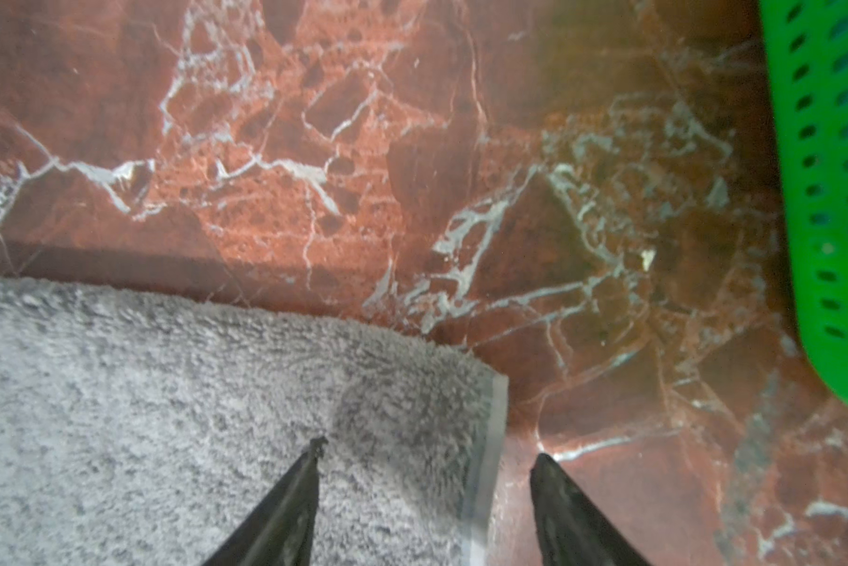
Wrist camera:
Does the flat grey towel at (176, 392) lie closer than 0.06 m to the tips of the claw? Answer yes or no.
no
